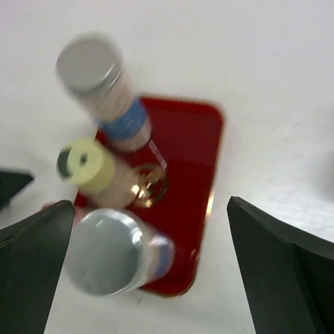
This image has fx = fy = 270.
Tell me whether the jaws would still fall short of the red tray near (194, 155) once pushed 40 centimeters along their axis. True or false?
Answer: false
Tell me whether the jaws would still fall short of the yellow-capped jar near (83, 161) once pushed 6 centimeters along their axis. True or false?
Answer: true
Do we move right or left to line up with the yellow-capped jar near (83, 161)?
Answer: left
Which way is the red tray near (194, 155) from the fingertips, left or right, and how far?
Answer: right 5.2 centimeters
What distance is the lavender-capped jar near (106, 254) from the robot's fingertips?
Answer: roughly 5.1 centimeters
